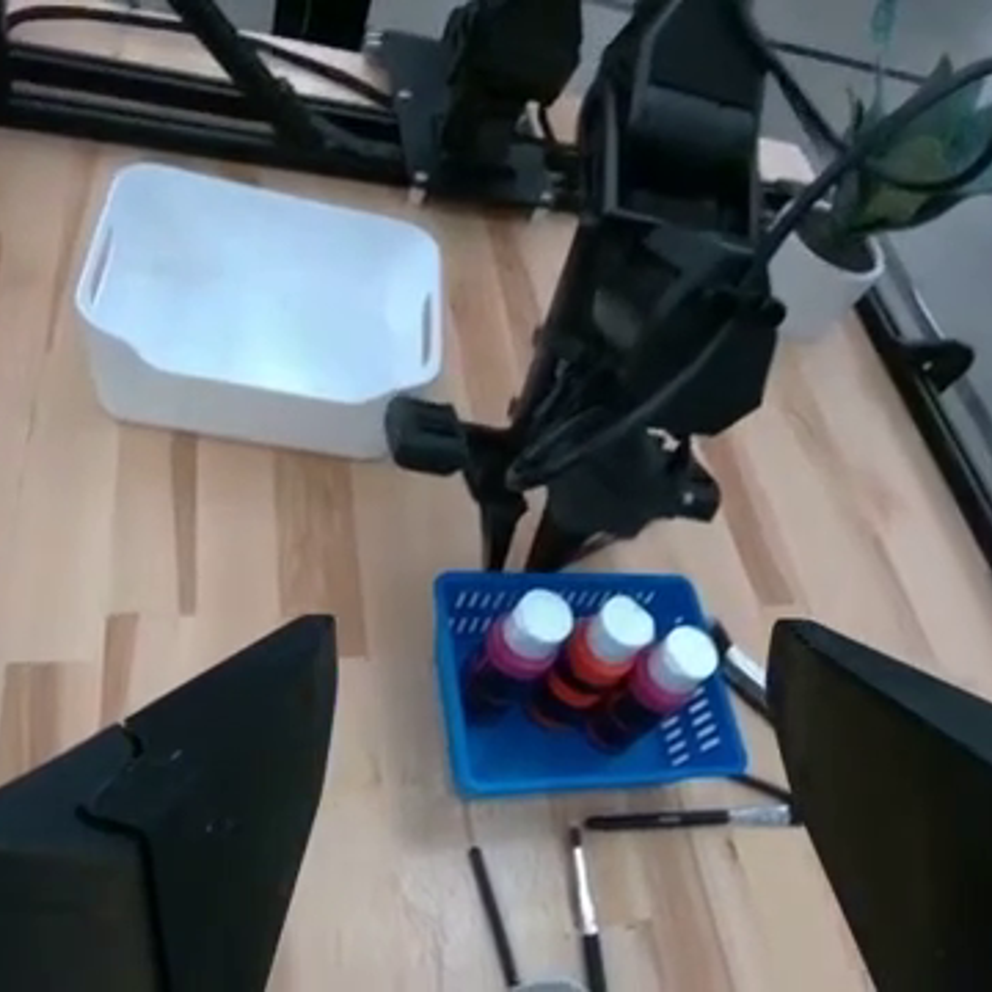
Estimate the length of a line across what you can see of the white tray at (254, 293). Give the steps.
Physical size: about 14.7 cm
Edge pixels: (239, 436), (280, 194)
Size in the image = sqrt((280 - 239)^2 + (436 - 194)^2) = 245 px
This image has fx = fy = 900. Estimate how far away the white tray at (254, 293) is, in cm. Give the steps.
Depth = focal length * physical size / size in the image = 900 * 14.7 / 245 = 54.0 cm
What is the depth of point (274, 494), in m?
0.53
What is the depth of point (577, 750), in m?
0.48
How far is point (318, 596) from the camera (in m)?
0.50
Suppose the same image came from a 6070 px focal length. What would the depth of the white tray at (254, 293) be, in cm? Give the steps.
Depth = focal length * physical size / size in the image = 6070 * 14.7 / 245 = 364.2 cm
